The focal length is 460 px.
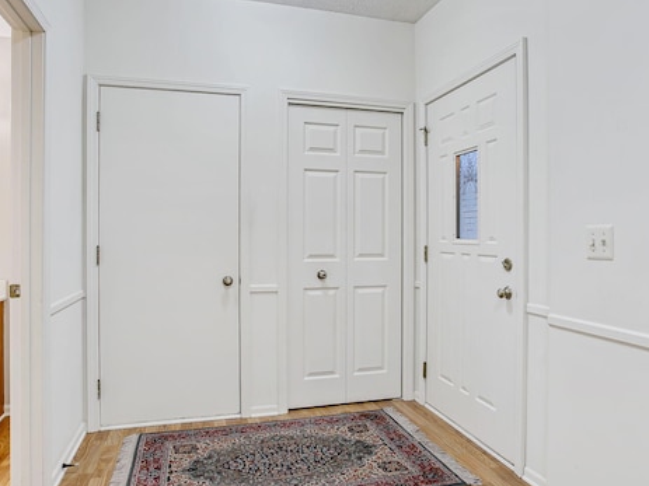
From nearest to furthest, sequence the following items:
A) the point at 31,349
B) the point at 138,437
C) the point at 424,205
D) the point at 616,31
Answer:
the point at 616,31
the point at 31,349
the point at 138,437
the point at 424,205

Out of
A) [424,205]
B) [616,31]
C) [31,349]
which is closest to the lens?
[616,31]

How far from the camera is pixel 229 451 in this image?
244cm

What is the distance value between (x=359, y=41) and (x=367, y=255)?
1.46 metres

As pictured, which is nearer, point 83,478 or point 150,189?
point 83,478

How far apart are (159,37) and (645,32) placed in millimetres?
2484

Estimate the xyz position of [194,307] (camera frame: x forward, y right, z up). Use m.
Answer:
(2.86, -0.80, -0.39)

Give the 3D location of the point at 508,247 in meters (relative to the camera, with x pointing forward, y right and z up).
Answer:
(2.32, 0.92, -0.02)

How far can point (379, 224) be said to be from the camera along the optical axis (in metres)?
3.18

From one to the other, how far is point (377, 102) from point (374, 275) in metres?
1.18

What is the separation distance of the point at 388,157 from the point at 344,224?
0.57 meters

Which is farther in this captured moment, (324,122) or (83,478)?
(324,122)

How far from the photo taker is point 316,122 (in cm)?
304

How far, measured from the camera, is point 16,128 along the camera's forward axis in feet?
6.47

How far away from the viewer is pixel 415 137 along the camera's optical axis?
319 cm

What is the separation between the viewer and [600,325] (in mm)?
1637

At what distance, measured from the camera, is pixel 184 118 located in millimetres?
2813

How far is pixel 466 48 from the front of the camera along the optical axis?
265 cm

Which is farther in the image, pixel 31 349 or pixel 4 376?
pixel 4 376

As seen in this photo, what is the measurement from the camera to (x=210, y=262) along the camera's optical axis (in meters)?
2.88

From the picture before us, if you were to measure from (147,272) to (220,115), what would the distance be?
3.48 ft

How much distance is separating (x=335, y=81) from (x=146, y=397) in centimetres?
232

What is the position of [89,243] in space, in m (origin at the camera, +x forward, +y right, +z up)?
(2.65, -1.35, 0.00)
